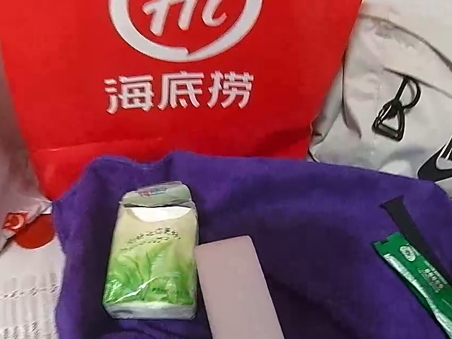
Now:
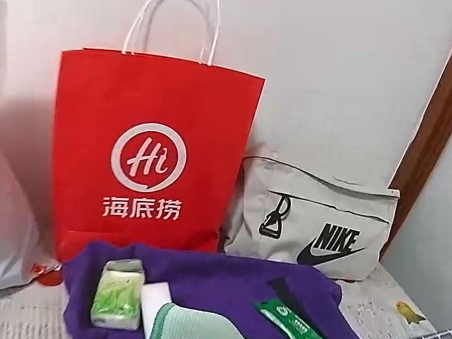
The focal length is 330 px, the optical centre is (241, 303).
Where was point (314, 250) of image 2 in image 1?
[440, 162]
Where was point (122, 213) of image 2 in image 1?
[144, 103]
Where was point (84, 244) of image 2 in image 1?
[82, 167]
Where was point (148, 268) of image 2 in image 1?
[200, 194]
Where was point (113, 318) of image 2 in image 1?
[147, 307]
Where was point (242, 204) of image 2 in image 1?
[344, 85]
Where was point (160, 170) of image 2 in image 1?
[212, 20]
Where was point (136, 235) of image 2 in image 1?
[174, 139]
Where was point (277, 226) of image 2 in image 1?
[397, 123]
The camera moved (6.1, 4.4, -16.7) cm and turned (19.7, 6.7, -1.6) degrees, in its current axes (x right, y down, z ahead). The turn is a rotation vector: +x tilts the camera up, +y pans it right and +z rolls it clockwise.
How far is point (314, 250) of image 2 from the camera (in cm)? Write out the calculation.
In image 1: (440, 162)
Lens distortion: too large to triangulate
Depth ~ 49.2 cm
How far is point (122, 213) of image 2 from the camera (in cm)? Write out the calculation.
In image 1: (144, 103)
Lens distortion: too large to triangulate
Depth ~ 37.1 cm
